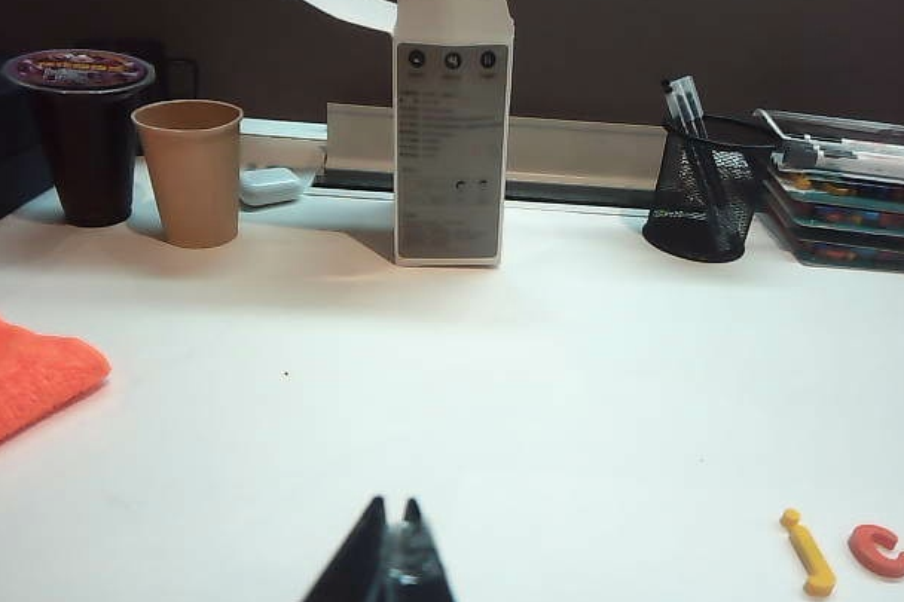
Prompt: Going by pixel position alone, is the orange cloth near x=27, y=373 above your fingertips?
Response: Yes.

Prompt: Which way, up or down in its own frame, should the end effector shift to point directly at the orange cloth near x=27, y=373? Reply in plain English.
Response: Move down.

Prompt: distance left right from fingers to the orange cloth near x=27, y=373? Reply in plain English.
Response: Roughly 207mm to the left.

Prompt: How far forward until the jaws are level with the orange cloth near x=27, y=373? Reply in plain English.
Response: 199mm.

